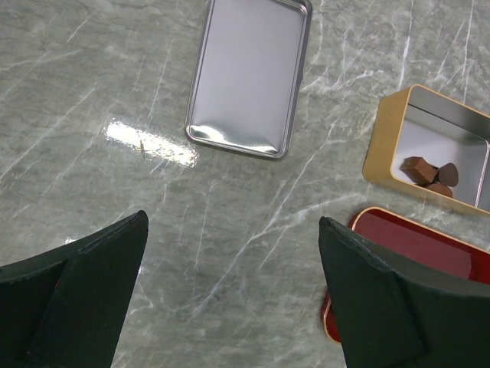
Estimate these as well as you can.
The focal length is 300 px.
- breadth of the chocolate located at (x=421, y=172): 0.028 m
- est. length of the chocolate located at (x=421, y=172): 0.041 m
- the chocolate located at (x=421, y=172) depth from viewpoint: 0.379 m
- depth at the red tray located at (x=438, y=251): 0.404 m
